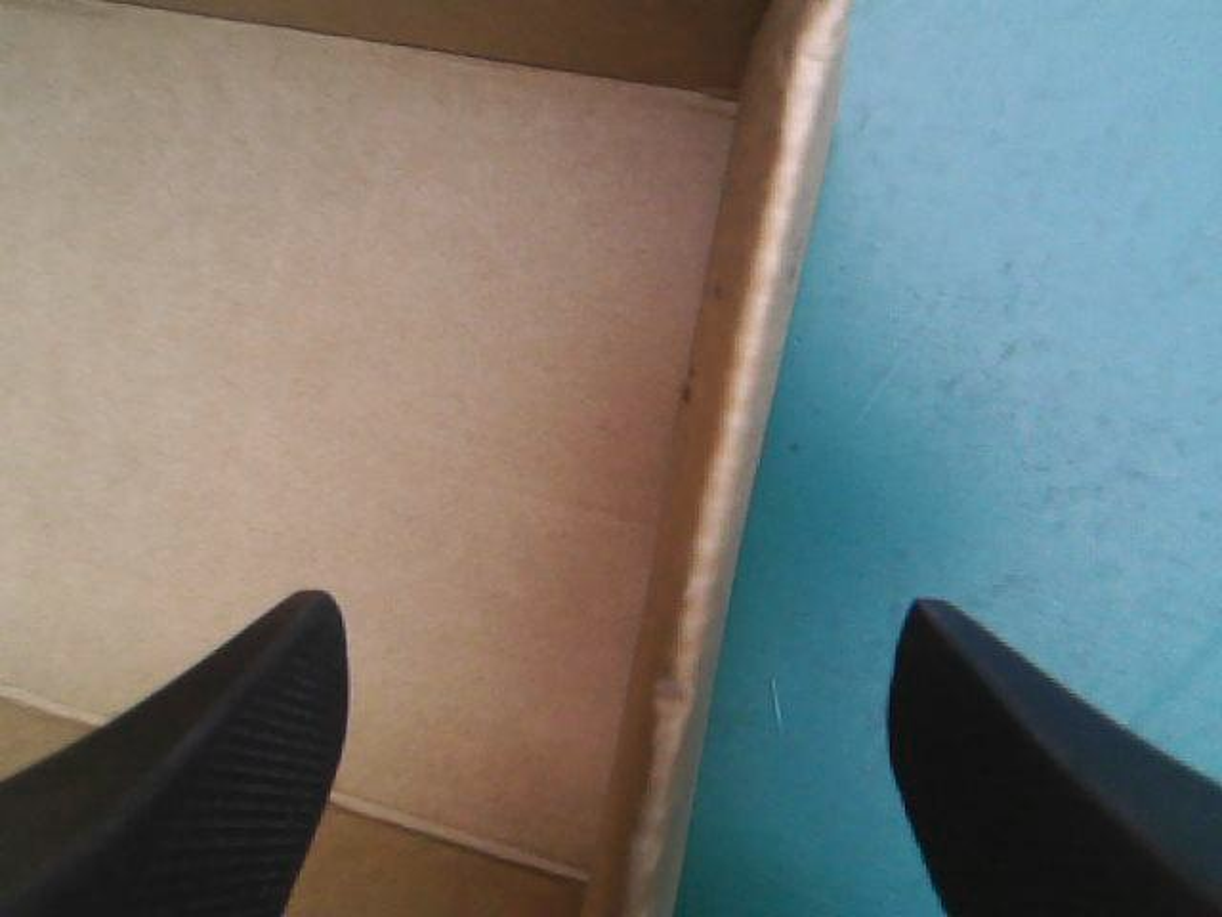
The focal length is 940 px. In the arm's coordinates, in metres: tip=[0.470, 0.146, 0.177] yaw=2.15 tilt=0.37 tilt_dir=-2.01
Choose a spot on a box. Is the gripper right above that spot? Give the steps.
Box: at (396, 300)
Where the gripper would land: (694, 541)
Gap right in the picture ≈ -0.070 m
Gap up in the picture ≈ 0.053 m
Picture right, in the arm's axes = (cos(yaw), sin(yaw)) = (cos(2.15), sin(2.15)) = (-0.547, 0.837)
Picture up, in the arm's axes = (-sin(yaw), cos(yaw)) = (-0.837, -0.547)
Move = gap right × picture right + gap up × picture up = -0.070 × (-0.547, 0.837) + 0.053 × (-0.837, -0.547) = (-0.006, -0.088) m
Target = tip + move = (0.470, 0.146) + (-0.006, -0.088) = (0.464, 0.058) m
Length of the move = √((-0.006)² + (-0.088)²) = 0.088 m
Lined up (within 0.02 m)? 0.088 ≥ 0.02, so no
